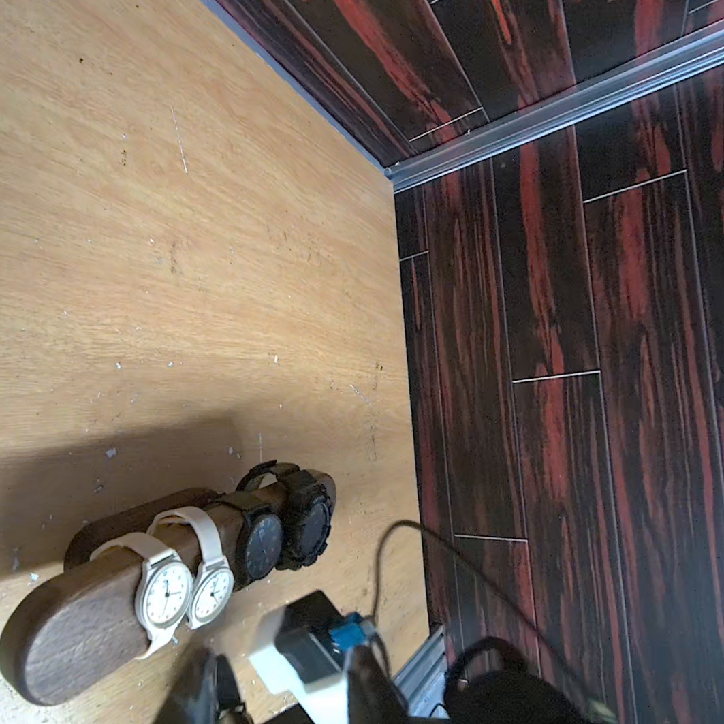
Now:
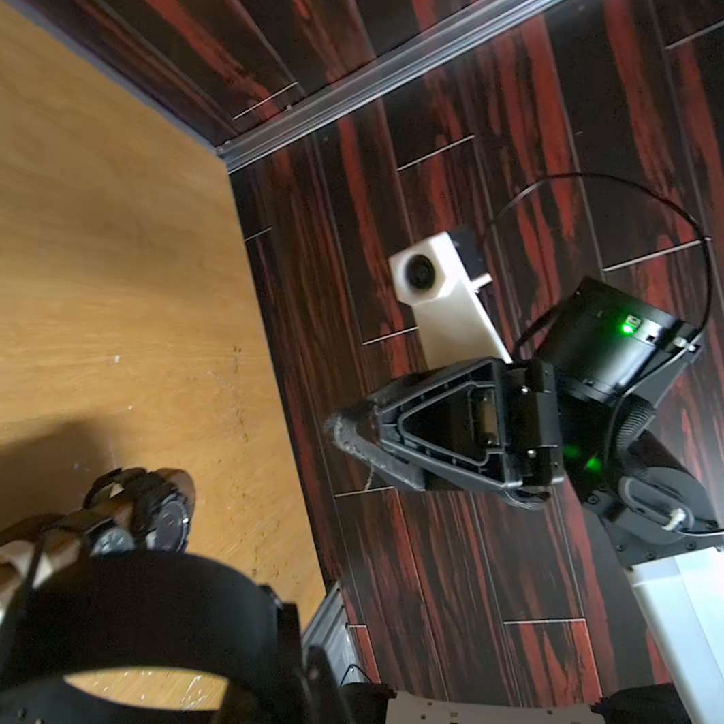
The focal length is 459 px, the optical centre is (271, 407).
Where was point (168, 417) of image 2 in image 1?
[310, 422]
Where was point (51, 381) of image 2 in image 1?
[221, 370]
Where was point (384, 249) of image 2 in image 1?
[553, 285]
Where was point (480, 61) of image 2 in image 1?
[707, 88]
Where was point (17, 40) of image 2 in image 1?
[236, 65]
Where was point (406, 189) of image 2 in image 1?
[591, 223]
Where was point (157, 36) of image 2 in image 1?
[354, 60]
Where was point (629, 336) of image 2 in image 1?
moved
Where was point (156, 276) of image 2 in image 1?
[317, 286]
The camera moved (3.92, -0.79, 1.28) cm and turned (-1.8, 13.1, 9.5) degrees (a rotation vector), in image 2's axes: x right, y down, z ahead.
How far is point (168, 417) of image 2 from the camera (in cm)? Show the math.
Same point in image 1: (310, 422)
Lens distortion: small
Without the rotation = (310, 422) rotated by (1.8, -13.1, -9.5) degrees = (206, 410)
Parallax in x = 206 - 168 = 38 px
Pixels from centre = 206 - 271 = -65 px
Depth = (focal length * move right - pixels from centre * move ahead) / parallax = (459 * 3.92 - (-65) * 1.28) / 38 = (1799.28 - (-83.2)) / 38 = 1882.48 / 38 = 49.5 cm
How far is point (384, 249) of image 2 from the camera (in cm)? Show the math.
Same point in image 1: (553, 285)
Lens distortion: small, but non-square pixels can throw off triangulation
Depth by eye: about 72.1 cm
